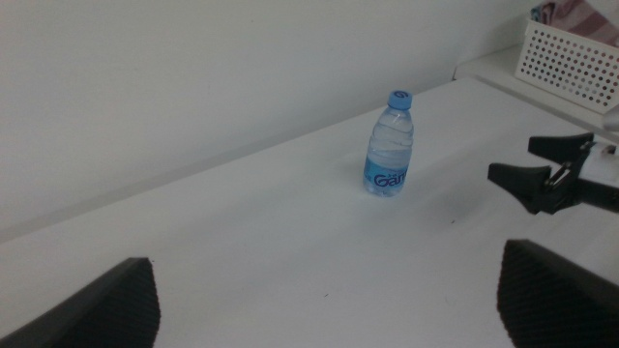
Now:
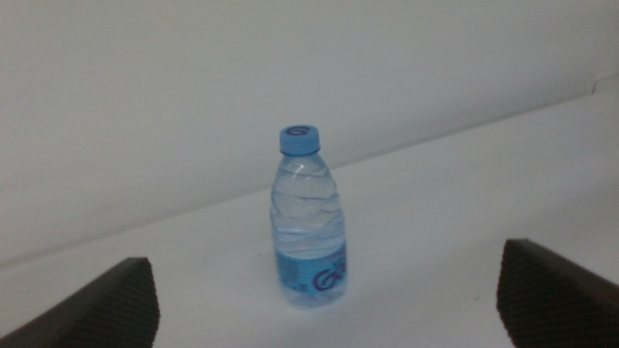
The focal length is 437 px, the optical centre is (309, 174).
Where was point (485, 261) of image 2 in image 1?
[339, 253]
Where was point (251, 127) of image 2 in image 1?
[144, 120]
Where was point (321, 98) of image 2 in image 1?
[212, 91]
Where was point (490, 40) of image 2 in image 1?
[368, 34]
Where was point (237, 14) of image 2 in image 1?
[125, 21]
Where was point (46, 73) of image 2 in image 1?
out of view
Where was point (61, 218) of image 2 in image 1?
out of view
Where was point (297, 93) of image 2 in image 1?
[189, 88]
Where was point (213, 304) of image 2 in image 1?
hidden
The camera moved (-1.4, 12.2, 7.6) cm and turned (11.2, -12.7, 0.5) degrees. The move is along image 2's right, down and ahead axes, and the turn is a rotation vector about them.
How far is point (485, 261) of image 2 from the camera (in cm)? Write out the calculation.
Same point in image 1: (339, 253)
Lens distortion: small
Without the rotation = (339, 253) rotated by (-11.2, 12.7, -0.5) degrees = (446, 351)
Parallax in y = 351 - 261 = 90 px
Pixels from centre = 351 - 174 = 177 px
Depth = (focal length * move down - pixels from centre * move ahead) / parallax = (437 * 12.2 - 177 * 7.6) / 90 = (5331.4 - 1345.2) / 90 = 3986.2 / 90 = 44.3 cm
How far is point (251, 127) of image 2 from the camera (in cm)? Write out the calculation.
Same point in image 1: (144, 120)
Lens distortion: small
Without the rotation = (144, 120) rotated by (-11.2, 12.7, -0.5) degrees = (248, 208)
Parallax in y = 208 - 127 = 81 px
Pixels from centre = 208 - 174 = 34 px
Depth = (focal length * move down - pixels from centre * move ahead) / parallax = (437 * 12.2 - 34 * 7.6) / 81 = (5331.4 - 258.4) / 81 = 5073 / 81 = 62.6 cm
